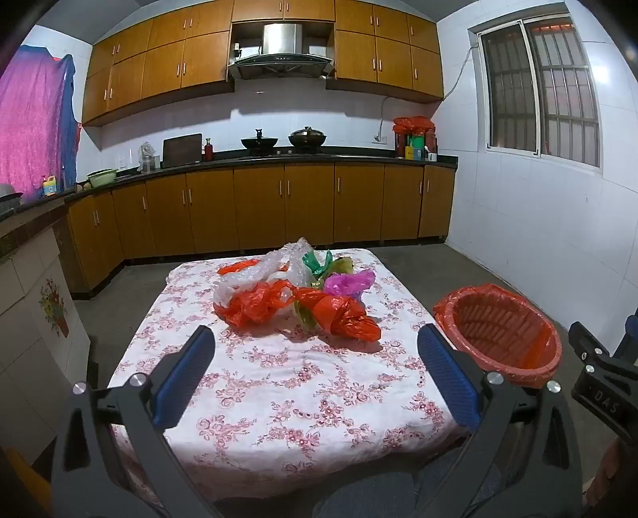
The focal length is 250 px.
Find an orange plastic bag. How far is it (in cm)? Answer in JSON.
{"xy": [339, 315], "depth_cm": 34.2}
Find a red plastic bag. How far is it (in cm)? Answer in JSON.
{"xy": [253, 306], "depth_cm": 36.2}
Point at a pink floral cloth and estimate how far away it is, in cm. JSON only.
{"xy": [284, 409], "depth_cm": 25.0}
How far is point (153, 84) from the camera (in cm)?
130.7
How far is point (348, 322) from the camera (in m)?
0.34
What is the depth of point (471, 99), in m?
1.45
